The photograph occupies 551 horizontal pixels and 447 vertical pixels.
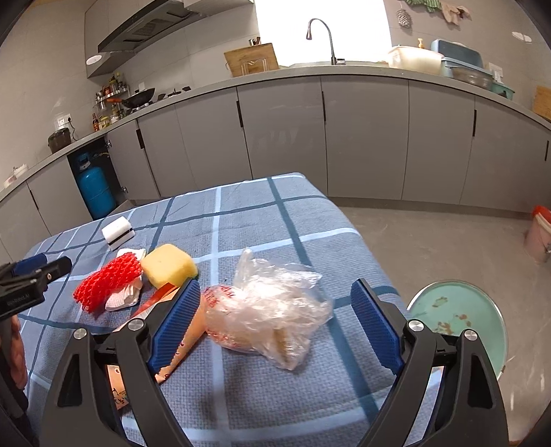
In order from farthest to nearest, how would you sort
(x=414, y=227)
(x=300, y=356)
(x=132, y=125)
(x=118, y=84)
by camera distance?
(x=118, y=84) → (x=132, y=125) → (x=414, y=227) → (x=300, y=356)

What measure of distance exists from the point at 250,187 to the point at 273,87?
768 millimetres

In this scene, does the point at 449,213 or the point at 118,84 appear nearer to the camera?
the point at 449,213

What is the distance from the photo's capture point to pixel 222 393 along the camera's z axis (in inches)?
5.07

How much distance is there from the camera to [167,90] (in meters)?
1.55

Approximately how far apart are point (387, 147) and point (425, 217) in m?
0.46

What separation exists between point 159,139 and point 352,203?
128.5cm

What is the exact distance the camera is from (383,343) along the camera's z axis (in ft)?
0.23

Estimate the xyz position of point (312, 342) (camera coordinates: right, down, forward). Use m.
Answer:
(0.031, 0.099, 0.161)

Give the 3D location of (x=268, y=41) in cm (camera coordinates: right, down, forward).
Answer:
(-5.0, -131.7, 117.0)

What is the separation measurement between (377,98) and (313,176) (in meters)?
0.54

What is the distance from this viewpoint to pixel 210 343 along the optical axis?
170 mm

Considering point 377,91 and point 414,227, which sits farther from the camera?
point 414,227

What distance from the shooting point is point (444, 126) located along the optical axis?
0.76 meters

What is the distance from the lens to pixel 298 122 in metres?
0.99

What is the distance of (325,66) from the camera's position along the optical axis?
2.567 feet

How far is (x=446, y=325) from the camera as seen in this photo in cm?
30.6

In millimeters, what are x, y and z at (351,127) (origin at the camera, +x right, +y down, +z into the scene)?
(365, -458, 934)

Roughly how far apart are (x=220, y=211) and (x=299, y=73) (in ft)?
2.77

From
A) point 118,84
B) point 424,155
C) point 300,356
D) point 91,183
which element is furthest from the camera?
point 118,84

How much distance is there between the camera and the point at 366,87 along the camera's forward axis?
0.80 meters

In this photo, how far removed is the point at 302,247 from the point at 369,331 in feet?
0.58
